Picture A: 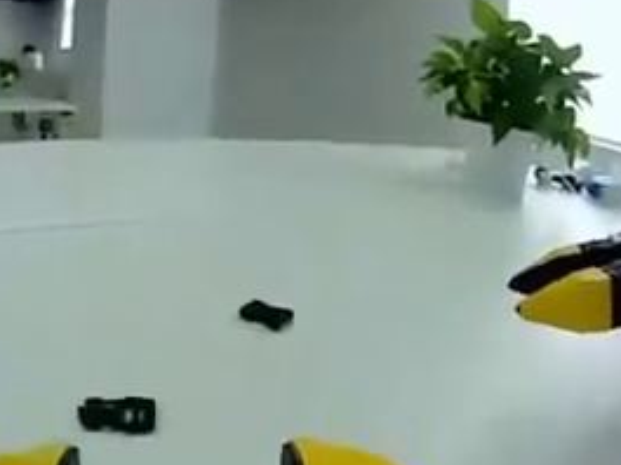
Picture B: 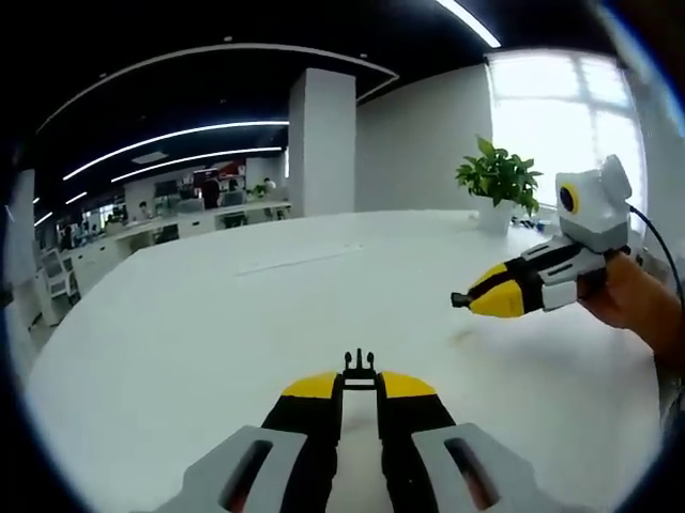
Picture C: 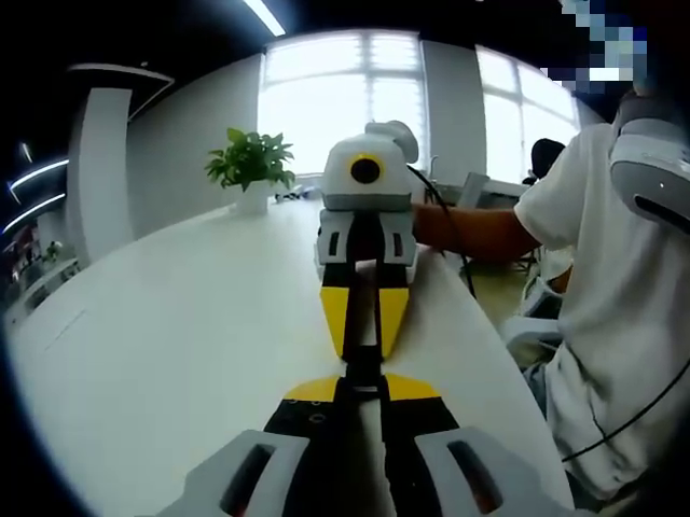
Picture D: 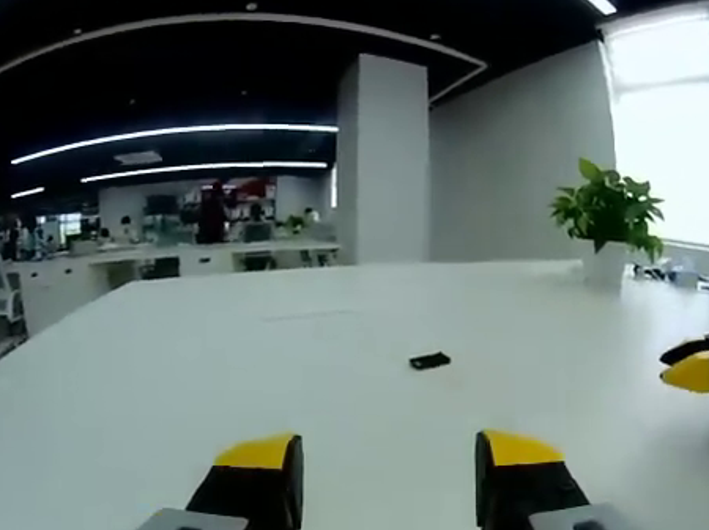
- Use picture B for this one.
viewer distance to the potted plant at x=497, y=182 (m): 0.64
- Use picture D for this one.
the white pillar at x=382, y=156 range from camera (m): 2.84
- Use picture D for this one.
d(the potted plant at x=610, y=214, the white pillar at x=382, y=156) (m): 2.35
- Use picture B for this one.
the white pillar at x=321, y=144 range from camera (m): 2.43
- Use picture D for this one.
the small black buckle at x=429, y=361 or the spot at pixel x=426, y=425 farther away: small black buckle at x=429, y=361
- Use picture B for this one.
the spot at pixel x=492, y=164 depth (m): 0.65
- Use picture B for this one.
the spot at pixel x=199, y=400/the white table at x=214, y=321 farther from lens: white table at x=214, y=321
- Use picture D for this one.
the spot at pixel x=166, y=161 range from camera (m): 4.52
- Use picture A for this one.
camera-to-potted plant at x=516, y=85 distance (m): 0.82
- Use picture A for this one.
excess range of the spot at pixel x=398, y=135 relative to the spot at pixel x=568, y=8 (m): 0.66
